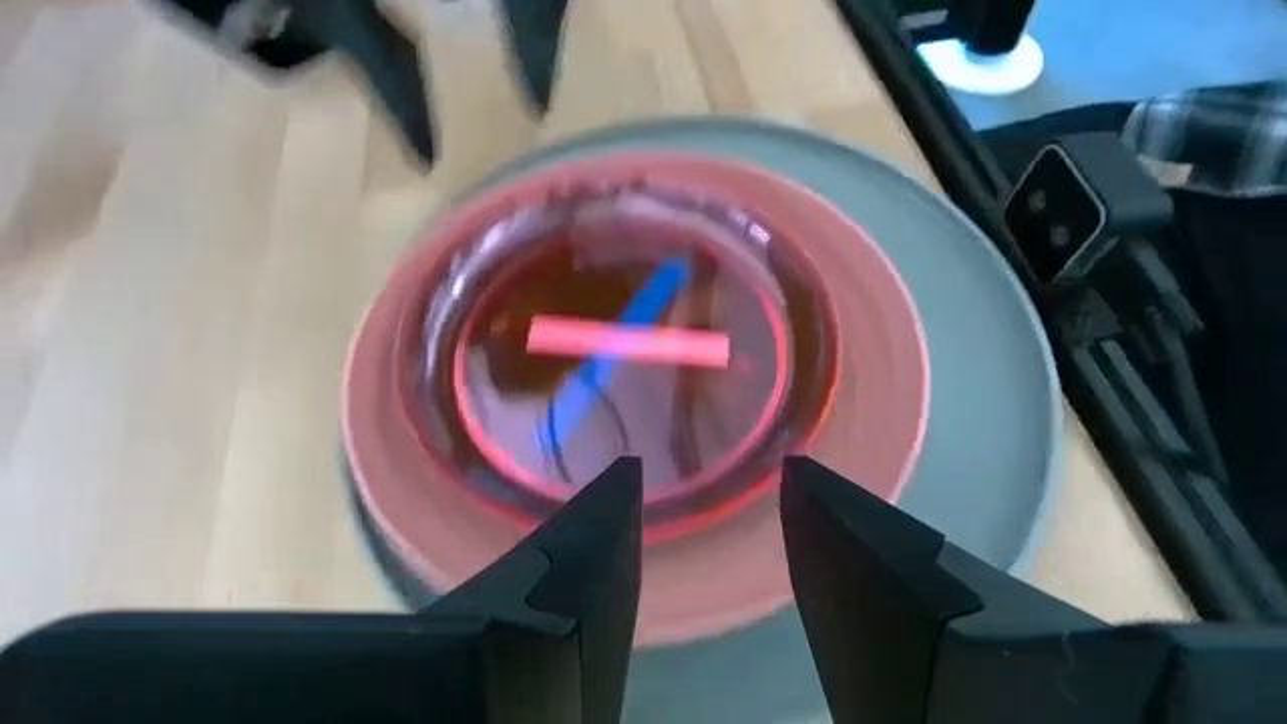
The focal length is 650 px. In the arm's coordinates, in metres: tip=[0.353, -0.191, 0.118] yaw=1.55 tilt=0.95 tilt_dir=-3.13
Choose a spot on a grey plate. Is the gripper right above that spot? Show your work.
Grey plate: at (739, 676)
Spot straight below the gripper: (703, 607)
Gap right in the image: about 0.010 m
Gap up in the image: about -0.013 m
Image right, in the arm's axes = (cos(yaw), sin(yaw)) = (cos(1.55), sin(1.55)) = (0.021, 1.000)
Image up, in the arm's axes = (-sin(yaw), cos(yaw)) = (-1.000, 0.021)
Move = gap right * image right + gap up * image up = 0.010 * (0.021, 1.000) + (-0.013) * (-1.000, 0.021) = (0.013, 0.010) m
Target = tip + move = (0.353, -0.191) + (0.013, 0.010) = (0.366, -0.181) m
Length of the move = sqrt(0.013^2 + 0.010^2) = 0.016 m
Lined up (within 0.02 m)? 0.016 < 0.02, so yes
